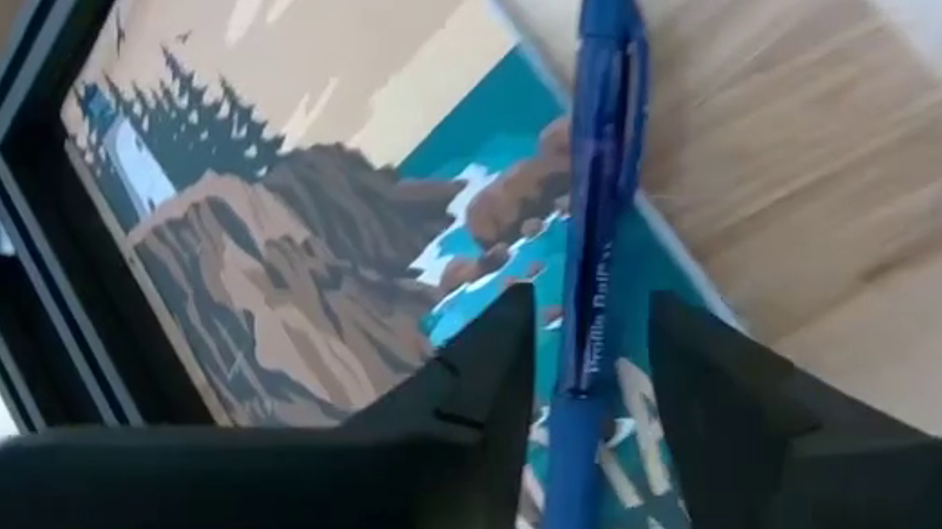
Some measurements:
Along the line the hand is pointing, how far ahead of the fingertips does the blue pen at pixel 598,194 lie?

15 mm

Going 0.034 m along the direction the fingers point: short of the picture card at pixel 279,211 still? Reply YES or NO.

YES

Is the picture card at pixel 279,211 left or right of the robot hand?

left

